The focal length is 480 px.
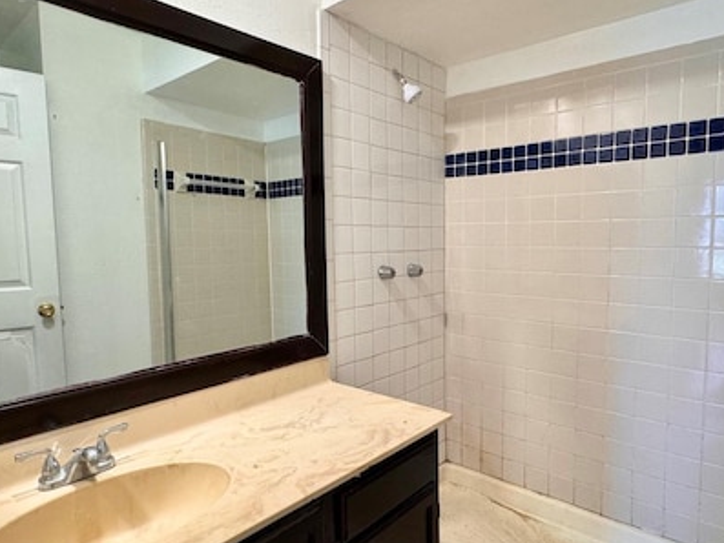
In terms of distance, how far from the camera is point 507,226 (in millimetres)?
2139

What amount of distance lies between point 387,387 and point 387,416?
0.64 meters

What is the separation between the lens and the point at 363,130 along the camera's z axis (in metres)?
1.87

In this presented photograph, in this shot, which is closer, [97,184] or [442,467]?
[97,184]

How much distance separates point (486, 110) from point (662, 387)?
1.38 meters

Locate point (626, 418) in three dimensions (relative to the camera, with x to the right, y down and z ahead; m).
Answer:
(1.07, 0.59, 1.86)

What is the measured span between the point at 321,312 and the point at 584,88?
4.53 feet

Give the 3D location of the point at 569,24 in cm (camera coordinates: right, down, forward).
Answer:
(80, -95, 180)

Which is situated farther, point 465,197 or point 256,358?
point 465,197

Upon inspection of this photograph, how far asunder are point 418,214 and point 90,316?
4.50 feet

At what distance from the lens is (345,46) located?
1781mm

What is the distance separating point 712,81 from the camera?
5.27ft

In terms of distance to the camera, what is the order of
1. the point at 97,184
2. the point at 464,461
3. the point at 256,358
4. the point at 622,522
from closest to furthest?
the point at 97,184
the point at 256,358
the point at 622,522
the point at 464,461

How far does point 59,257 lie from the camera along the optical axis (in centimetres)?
121

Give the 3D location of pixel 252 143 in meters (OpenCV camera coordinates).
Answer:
(-0.36, -0.43, 1.61)

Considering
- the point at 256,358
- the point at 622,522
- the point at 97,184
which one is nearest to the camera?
the point at 97,184

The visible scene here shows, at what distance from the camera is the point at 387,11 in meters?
1.71

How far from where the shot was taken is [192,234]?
4.89 ft

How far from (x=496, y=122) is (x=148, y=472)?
6.21 ft

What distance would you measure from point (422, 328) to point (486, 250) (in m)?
0.47

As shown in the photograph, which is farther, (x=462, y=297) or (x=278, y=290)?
(x=462, y=297)

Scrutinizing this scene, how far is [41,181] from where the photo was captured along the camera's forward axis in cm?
118

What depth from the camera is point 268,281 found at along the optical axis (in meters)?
1.64
